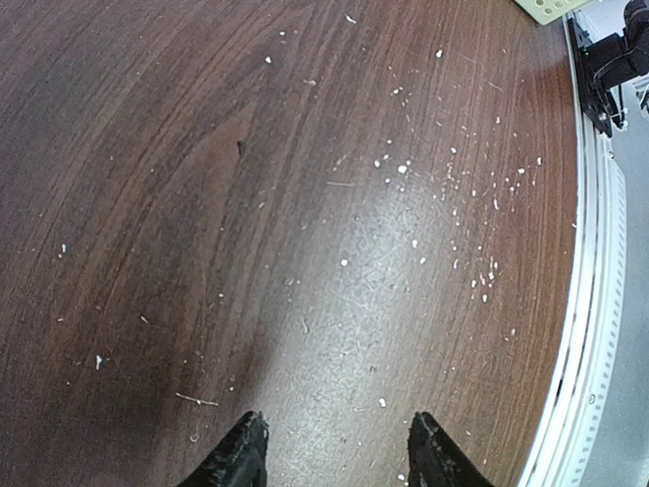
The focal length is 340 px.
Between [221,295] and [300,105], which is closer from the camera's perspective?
[221,295]

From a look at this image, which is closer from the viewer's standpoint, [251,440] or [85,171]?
[251,440]

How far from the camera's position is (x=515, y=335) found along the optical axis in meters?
0.201

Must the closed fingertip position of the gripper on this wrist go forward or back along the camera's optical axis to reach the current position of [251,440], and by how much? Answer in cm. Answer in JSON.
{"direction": "back", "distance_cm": 1.8}

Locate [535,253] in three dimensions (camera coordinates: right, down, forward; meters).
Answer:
(0.147, 0.000, 0.218)

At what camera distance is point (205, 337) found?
0.130 m

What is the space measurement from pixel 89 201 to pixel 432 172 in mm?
173

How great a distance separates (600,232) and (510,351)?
0.189 metres

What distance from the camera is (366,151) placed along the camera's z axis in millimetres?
169

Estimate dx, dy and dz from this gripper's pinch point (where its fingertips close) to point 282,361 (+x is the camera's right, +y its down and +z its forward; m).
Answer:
(-0.023, -0.006, 0.048)

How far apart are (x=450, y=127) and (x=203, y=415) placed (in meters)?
0.207

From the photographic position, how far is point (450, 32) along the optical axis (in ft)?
0.696

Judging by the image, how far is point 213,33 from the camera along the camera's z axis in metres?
0.142

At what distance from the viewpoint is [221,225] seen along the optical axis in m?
0.137

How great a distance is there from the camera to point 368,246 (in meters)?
0.163

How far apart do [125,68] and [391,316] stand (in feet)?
0.583

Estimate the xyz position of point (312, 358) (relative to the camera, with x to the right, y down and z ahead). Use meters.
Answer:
(-0.009, 0.047, 0.147)

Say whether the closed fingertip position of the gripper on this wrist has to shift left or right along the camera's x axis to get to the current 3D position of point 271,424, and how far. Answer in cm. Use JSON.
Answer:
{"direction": "left", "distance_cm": 2.8}

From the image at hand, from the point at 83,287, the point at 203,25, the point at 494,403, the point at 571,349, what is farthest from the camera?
the point at 571,349

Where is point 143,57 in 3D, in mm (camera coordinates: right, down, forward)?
(-91, -94, 127)

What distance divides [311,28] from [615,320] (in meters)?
0.380

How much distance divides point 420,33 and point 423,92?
5.4 centimetres

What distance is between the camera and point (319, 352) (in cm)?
14.8

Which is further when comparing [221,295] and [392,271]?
[392,271]

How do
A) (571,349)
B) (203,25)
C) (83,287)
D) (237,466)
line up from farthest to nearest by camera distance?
(571,349) → (203,25) → (83,287) → (237,466)

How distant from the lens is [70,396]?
0.338ft

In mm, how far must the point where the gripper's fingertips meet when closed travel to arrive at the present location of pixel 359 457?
76
